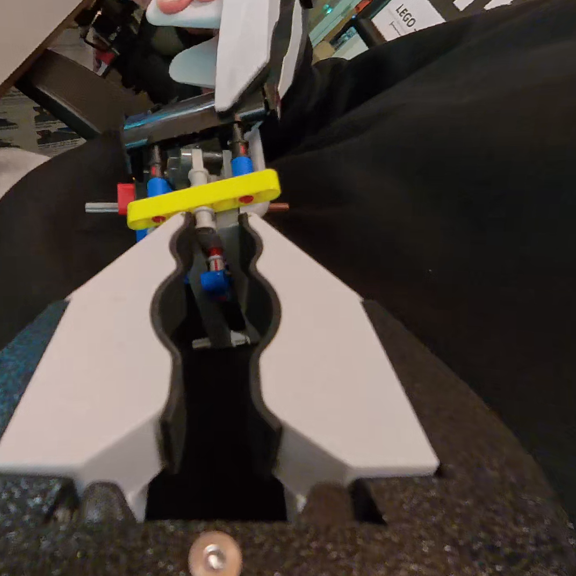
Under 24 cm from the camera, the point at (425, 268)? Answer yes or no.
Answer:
yes
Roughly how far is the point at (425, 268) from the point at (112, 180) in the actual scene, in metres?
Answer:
0.164 m
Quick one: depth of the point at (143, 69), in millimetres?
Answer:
1021 mm
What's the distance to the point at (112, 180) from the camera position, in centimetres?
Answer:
22.3 cm
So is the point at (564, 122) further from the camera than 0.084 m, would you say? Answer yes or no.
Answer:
yes
